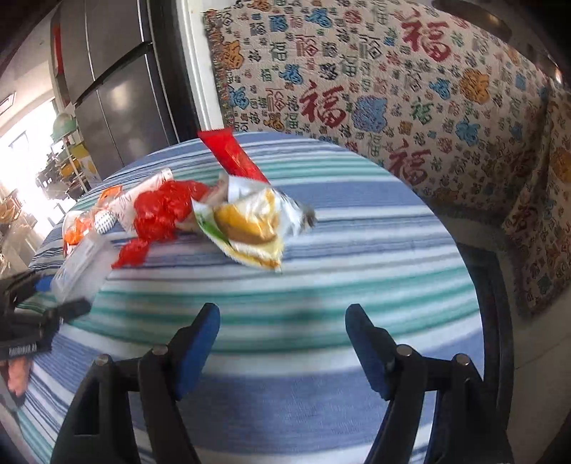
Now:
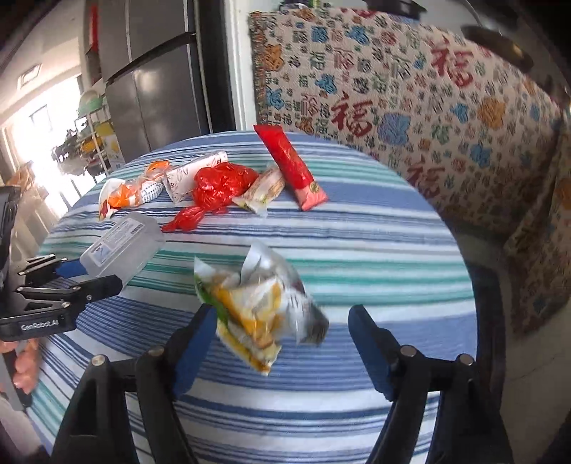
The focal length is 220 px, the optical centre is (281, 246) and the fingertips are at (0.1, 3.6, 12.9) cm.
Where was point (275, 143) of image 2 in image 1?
[222, 149]
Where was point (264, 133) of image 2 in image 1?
[211, 140]
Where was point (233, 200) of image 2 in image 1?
[178, 225]
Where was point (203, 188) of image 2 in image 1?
[142, 217]
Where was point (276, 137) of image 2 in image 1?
[224, 142]
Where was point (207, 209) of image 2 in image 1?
[151, 239]
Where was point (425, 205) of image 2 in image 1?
[414, 199]
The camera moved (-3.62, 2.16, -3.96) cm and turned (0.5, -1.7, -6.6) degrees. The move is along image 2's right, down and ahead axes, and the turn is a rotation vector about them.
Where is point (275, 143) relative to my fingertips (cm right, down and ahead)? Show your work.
In image 1: (222, 149)
Lens distortion: too large to triangulate
Depth by eye: about 24.8 cm
Right of the camera: about -0.7 cm
Down from the camera: about -12.6 cm
Offset = (right, down, depth) - fingertips = (-0.7, -12.6, 24.8) - (0.1, 3.6, 12.9) = (-0.8, -16.2, 11.9) cm
If I closed now, would that point be between the fingertips? no
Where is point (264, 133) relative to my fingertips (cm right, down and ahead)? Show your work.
In image 1: (211, 140)
Lens distortion: too large to triangulate
Depth by eye: about 25.0 cm
Right of the camera: about -2.0 cm
Down from the camera: about -14.1 cm
Offset = (right, down, depth) - fingertips = (-2.0, -14.1, 25.0) - (0.1, 3.6, 12.9) = (-2.1, -17.7, 12.1) cm
If I closed now, would that point be between the fingertips? no
